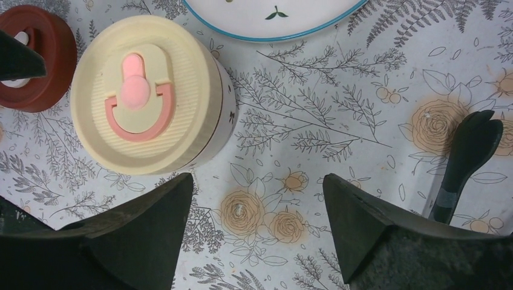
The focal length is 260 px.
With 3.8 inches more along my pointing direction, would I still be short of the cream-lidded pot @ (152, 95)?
No.
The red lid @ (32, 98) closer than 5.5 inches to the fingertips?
No.
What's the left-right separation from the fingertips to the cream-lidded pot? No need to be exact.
3 inches left.
